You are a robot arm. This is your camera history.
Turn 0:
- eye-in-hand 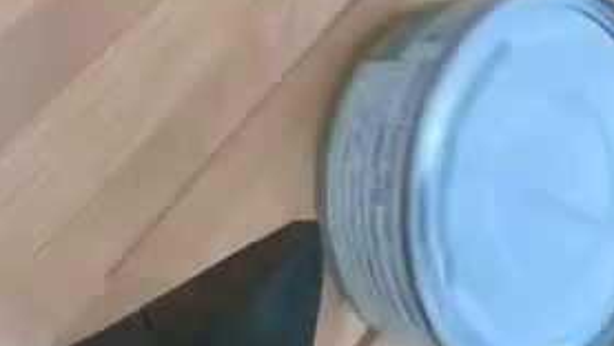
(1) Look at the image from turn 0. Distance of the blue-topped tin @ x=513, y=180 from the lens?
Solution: 13.6 centimetres.
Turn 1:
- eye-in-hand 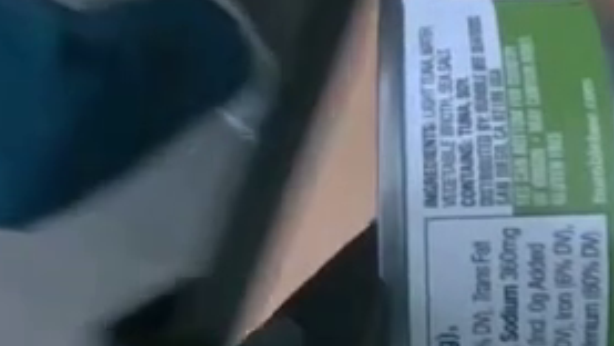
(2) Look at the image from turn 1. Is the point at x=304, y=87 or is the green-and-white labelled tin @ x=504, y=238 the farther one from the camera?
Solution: The point at x=304, y=87.
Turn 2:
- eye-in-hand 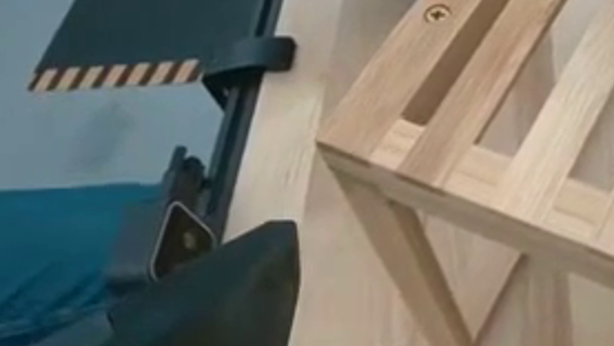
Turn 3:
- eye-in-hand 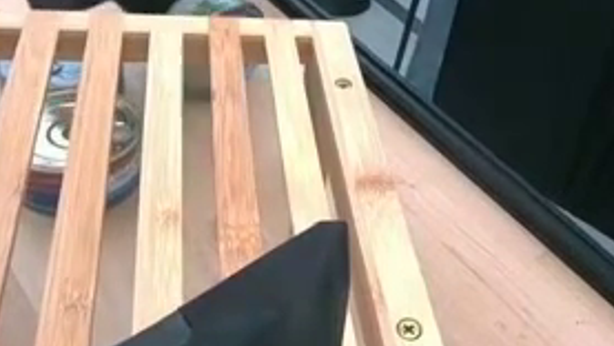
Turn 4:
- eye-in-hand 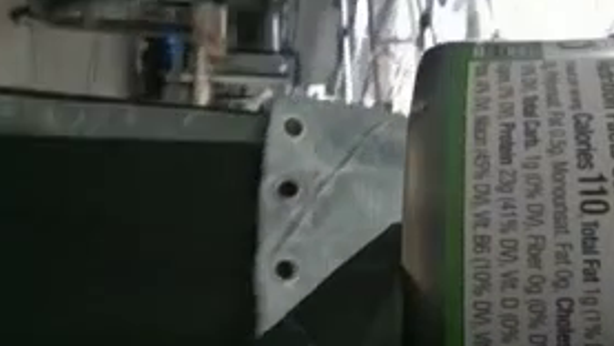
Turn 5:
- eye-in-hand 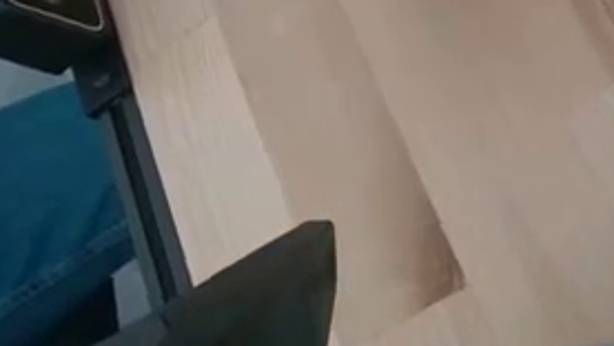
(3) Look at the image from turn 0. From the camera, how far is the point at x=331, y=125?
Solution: 14.9 centimetres.
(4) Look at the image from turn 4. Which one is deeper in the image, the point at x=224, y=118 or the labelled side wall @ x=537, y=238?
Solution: The point at x=224, y=118.
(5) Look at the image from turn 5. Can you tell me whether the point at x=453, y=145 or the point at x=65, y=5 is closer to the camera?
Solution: The point at x=453, y=145.
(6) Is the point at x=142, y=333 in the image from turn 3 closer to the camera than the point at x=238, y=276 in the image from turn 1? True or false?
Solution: True.
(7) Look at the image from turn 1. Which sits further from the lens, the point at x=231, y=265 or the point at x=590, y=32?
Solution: The point at x=231, y=265.
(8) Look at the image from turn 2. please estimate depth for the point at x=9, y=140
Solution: 177.3 centimetres.
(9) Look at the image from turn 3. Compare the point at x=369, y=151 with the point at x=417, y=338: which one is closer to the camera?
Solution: The point at x=417, y=338.
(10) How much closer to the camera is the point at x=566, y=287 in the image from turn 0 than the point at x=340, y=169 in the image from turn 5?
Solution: 9.3 centimetres.
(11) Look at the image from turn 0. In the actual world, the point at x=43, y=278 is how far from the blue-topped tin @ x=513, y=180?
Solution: 8.3 centimetres.
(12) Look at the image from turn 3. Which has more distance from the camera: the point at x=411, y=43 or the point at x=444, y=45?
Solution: The point at x=411, y=43.
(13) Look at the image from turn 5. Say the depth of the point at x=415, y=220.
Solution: 22.1 centimetres.
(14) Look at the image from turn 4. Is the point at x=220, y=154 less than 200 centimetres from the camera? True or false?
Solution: True.
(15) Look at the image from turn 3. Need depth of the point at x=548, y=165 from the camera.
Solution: 164.4 centimetres.
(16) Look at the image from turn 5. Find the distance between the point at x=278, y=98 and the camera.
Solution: 25.7 centimetres.
